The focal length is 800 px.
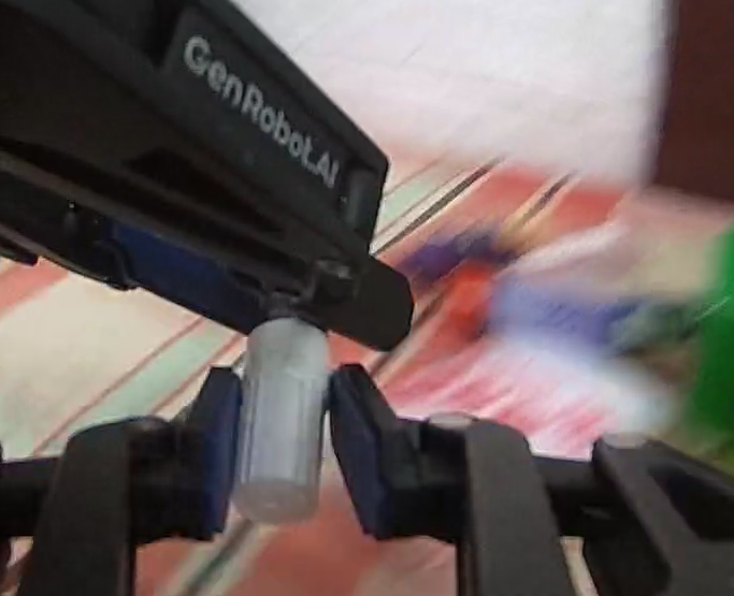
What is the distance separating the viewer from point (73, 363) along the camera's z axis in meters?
0.300

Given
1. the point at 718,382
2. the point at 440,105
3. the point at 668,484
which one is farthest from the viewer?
the point at 440,105

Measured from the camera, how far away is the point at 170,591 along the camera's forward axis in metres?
0.212

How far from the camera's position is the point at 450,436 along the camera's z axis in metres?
0.101

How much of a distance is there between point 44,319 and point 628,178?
0.371 m

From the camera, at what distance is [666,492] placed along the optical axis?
3.46 inches

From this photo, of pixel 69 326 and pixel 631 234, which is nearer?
pixel 69 326

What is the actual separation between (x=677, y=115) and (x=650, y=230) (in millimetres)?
90

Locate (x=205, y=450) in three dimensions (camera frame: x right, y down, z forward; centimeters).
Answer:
(-2.0, 2.0, 10.0)

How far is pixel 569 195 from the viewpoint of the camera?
0.469 meters

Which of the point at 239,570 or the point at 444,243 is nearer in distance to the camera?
the point at 239,570

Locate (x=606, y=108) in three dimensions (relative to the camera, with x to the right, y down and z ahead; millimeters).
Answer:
(159, -120, 498)

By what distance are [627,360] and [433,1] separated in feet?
1.122

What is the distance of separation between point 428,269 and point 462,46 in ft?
0.778

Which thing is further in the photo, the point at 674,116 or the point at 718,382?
the point at 674,116

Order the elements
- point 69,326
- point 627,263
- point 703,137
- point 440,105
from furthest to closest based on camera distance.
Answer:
point 440,105, point 703,137, point 627,263, point 69,326

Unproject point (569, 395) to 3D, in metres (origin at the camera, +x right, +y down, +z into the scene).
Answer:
(0.064, 0.032, 0.247)

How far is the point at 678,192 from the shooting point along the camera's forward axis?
1.575 ft

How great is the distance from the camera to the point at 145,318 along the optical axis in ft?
1.077

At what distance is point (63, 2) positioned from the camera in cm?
6.9

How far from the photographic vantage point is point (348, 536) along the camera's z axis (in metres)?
0.234

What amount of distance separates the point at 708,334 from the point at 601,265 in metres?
0.146

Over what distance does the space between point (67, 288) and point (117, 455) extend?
11.08 inches
